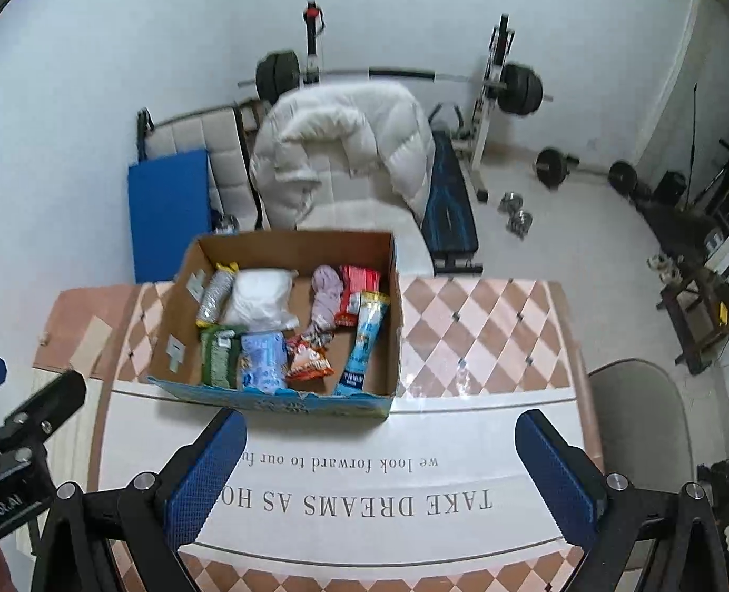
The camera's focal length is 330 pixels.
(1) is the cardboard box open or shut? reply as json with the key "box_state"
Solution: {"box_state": "open"}
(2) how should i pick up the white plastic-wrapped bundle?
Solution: grip it gently around the middle and lift it slowly so the plastic doesn't tear.
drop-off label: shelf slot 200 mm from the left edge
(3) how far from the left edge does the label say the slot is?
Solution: the label says 200 mm from the left edge.
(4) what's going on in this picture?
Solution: a robot's two grippers are over a table with a box of assorted packaged items on it, with a chair and weightlifting gear in the background.
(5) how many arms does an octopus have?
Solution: eight arms
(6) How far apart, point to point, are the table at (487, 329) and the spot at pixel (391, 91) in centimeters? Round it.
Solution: 76 centimeters
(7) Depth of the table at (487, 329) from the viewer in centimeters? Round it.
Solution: 47 centimeters
